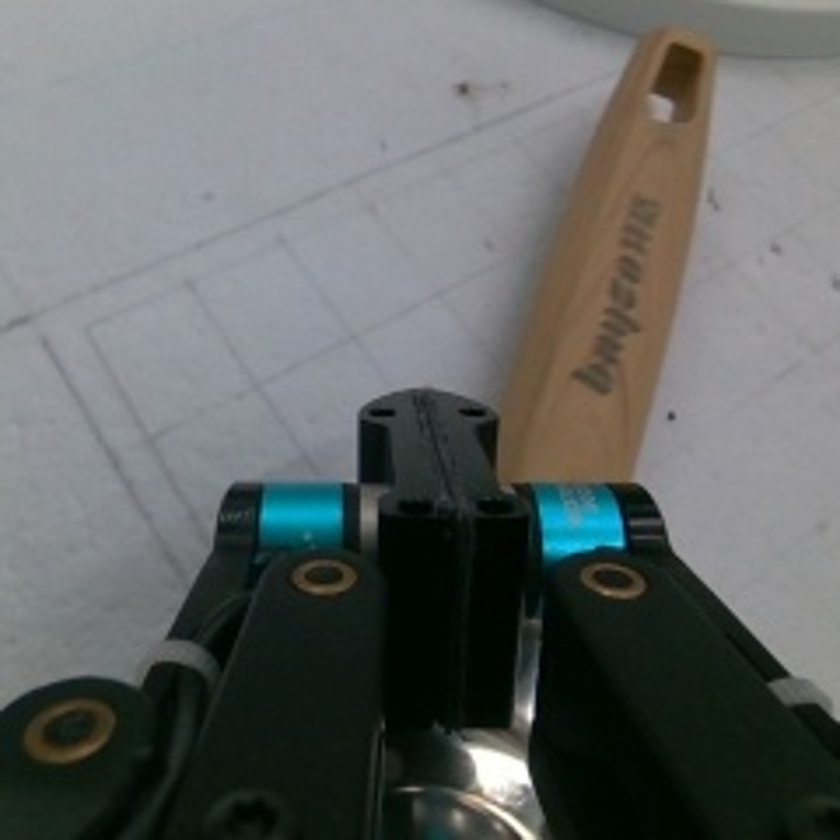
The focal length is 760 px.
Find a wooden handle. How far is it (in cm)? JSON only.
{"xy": [575, 404], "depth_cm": 11.6}
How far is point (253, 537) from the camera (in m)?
0.082
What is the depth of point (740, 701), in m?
0.055
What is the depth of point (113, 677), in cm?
10.9
